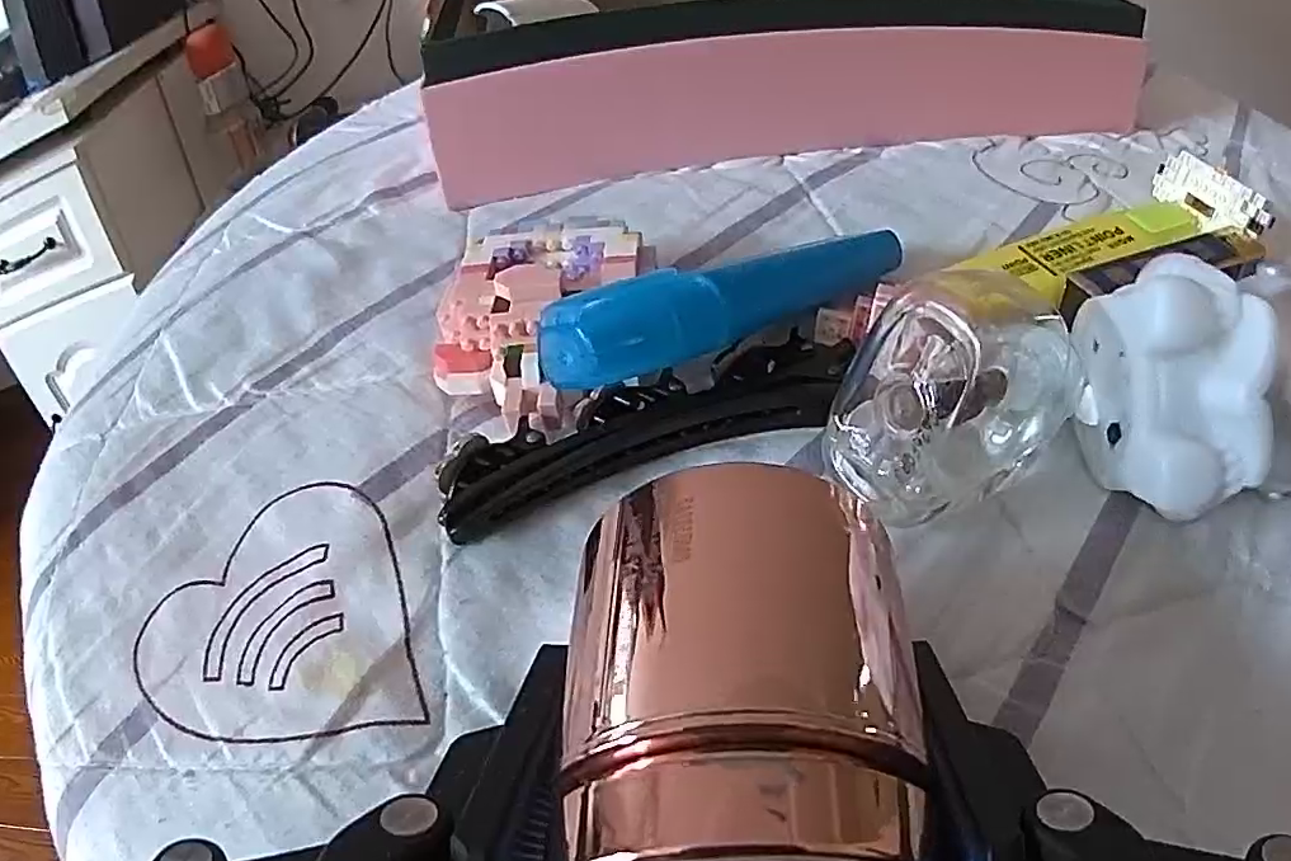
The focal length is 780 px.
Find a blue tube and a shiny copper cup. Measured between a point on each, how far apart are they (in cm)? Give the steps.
Blue tube: at (707, 302), depth ≈ 14.4 cm
Shiny copper cup: at (745, 671), depth ≈ 7.7 cm
Offset in the image plane ≈ 5.1 cm
Depth offset = 14.4 − 7.7 = 6.7 cm
Distance = √(offset in the image plane² + depth offset²) = √(5.1² + 6.7²) = 8.4 cm
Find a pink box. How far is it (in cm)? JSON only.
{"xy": [783, 99], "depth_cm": 24.5}
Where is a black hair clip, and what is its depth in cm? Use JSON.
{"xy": [618, 442], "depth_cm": 14.7}
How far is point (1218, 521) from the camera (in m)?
0.135
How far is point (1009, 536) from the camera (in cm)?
13.7
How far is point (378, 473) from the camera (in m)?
0.153
